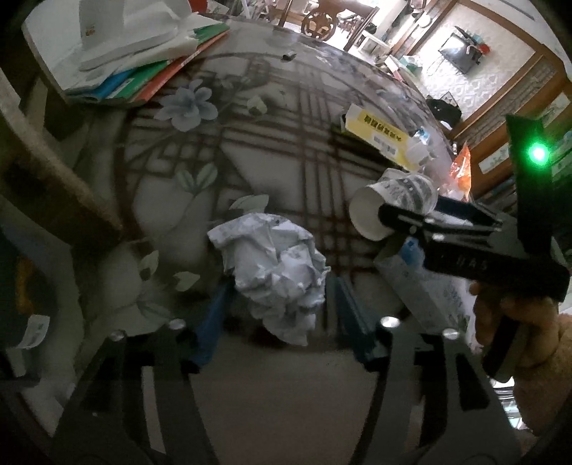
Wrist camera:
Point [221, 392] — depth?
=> 0.113 metres
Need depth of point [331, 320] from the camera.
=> 0.162 metres
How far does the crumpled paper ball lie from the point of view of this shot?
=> 0.111 metres
